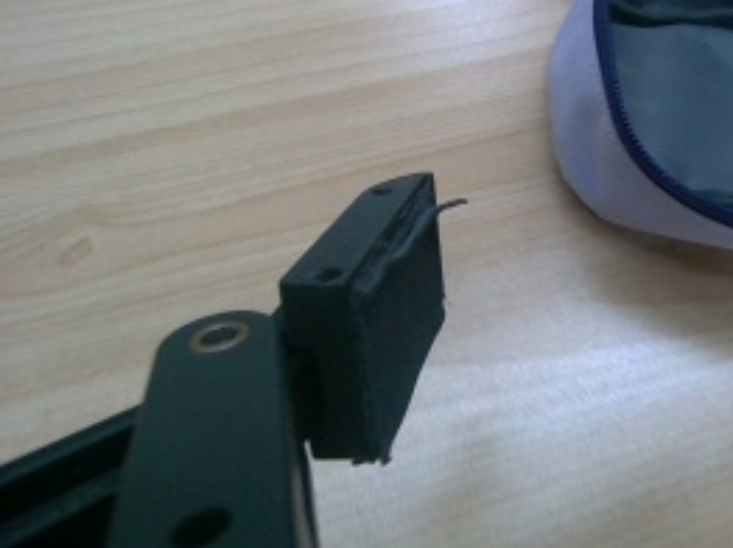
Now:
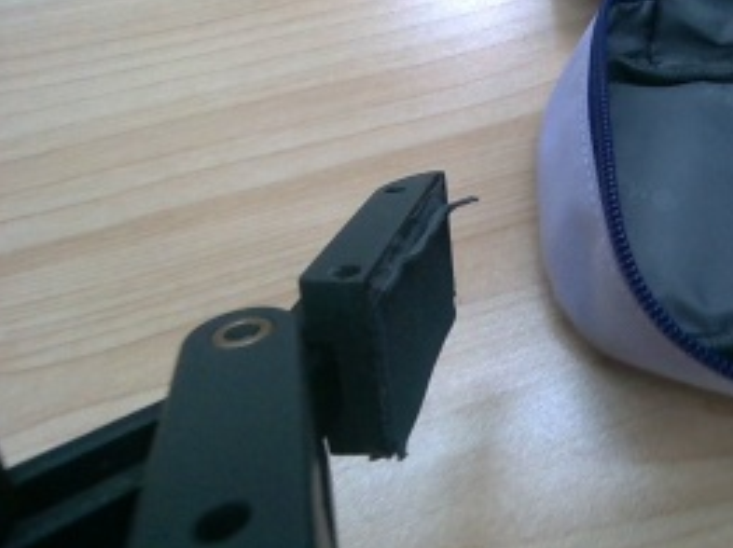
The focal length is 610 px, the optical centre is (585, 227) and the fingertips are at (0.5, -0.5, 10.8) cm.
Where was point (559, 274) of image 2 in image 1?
[570, 165]
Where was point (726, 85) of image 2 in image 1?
[703, 27]
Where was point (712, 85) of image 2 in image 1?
[692, 26]
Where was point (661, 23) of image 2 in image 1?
out of view
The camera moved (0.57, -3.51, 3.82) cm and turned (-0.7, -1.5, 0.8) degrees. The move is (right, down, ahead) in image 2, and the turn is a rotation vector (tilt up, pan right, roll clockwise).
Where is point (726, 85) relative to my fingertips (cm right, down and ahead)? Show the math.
In image 1: (703, 27)
Lens distortion: small
With the camera's turn undone = (703, 27) rotated by (0.7, 1.5, -0.8) degrees = (717, 16)
Disparity in y = 16 - 85 = -69 px
Pixels from centre = 16 - 227 = -211 px
Depth = (focal length * move down - pixels from centre * move ahead) / disparity = (610 * (-3.51) - (-211) * 3.82) / (-69) = (-2141.1 - (-806.02)) / (-69) = -1335.08 / (-69) = 19.3 cm
Right of the camera = (x - centre x) * depth / focal length = (726 - 585) * 19.3 / 610 = 4.5 cm
Down from the camera = (y - centre y) * depth / focal length = (85 - 227) * 19.3 / 610 = -4.5 cm
From the fingertips = (right, down, depth) - fingertips = (4.5, -4.5, 19.3) - (0.5, -0.5, 10.8) = (4.0, -4.0, 8.5) cm
Between the fingers? no
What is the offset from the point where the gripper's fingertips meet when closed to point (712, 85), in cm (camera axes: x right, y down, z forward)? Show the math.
In image 1: (692, 26)
Lens distortion: small
With the camera's turn undone = (692, 26) rotated by (0.7, 1.5, -0.8) degrees = (706, 15)
Disparity in y = 15 - 85 = -70 px
Pixels from centre = 15 - 227 = -212 px
Depth = (focal length * move down - pixels from centre * move ahead) / disparity = (610 * (-3.51) - (-212) * 3.82) / (-70) = (-2141.1 - (-809.84)) / (-70) = -1331.26 / (-70) = 19.0 cm
Right of the camera = (x - centre x) * depth / focal length = (712 - 585) * 19.0 / 610 = 4.0 cm
Down from the camera = (y - centre y) * depth / focal length = (85 - 227) * 19.0 / 610 = -4.4 cm
From the fingertips = (right, down, depth) - fingertips = (4.0, -4.4, 19.0) - (0.5, -0.5, 10.8) = (3.5, -3.9, 8.2) cm
Between the fingers? no
